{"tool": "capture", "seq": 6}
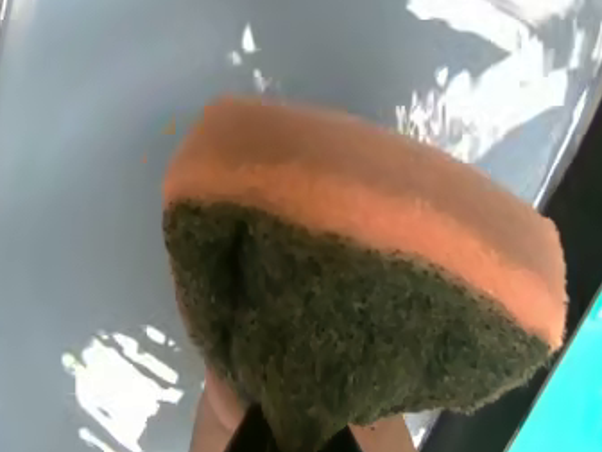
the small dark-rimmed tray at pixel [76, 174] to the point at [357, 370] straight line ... 13.7 cm.
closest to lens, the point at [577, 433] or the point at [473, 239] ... The point at [473, 239].
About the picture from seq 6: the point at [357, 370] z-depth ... 7.2 cm.
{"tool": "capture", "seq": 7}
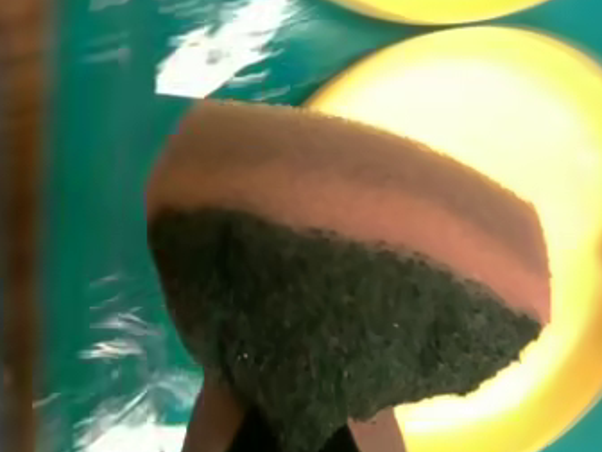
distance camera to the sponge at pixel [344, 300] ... 7.2 cm.
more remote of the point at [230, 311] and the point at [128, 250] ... The point at [128, 250].
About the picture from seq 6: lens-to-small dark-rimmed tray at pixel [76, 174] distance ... 18.0 cm.
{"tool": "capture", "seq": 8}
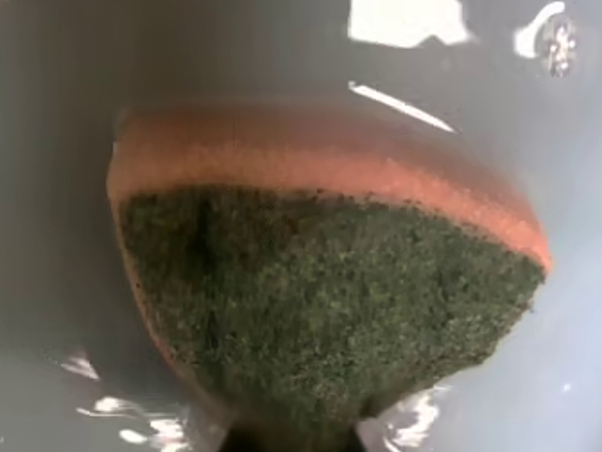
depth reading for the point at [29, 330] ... 8.4 cm.
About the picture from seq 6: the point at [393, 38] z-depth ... 16.2 cm.
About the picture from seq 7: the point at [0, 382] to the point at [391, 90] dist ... 17.6 cm.
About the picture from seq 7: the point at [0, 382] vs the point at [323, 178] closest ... The point at [323, 178].
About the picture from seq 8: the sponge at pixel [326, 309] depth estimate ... 7.5 cm.
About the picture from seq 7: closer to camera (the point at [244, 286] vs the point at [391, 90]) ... The point at [244, 286].
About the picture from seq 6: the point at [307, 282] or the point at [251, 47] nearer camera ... The point at [307, 282].
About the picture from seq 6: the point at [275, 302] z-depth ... 7.2 cm.
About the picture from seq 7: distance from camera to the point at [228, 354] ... 7.6 cm.
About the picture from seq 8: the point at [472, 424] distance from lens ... 9.8 cm.
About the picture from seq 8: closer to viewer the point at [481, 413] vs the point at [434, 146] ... The point at [434, 146].
